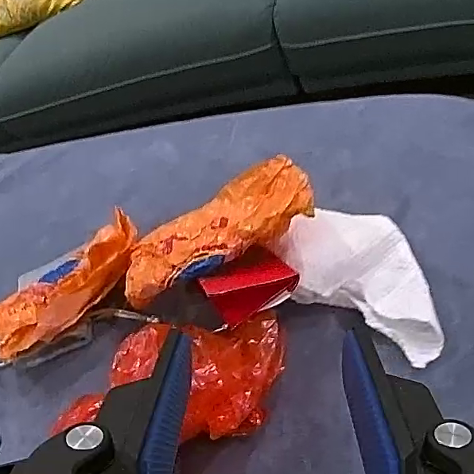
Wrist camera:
which direction does the red packet need to be dragged to reach the white paper towel at 358,263, right or left?
=> Right.
Toward which side of the frame must the white paper towel at 358,263 be moved to get to the orange plastic bag at 256,206? Say left or right.
=> Left.
width of the red packet less than 8 cm?
=> Yes.
To reach the orange plastic bag at 256,206, which vertical direction in the picture must the red packet travel?
=> Up.
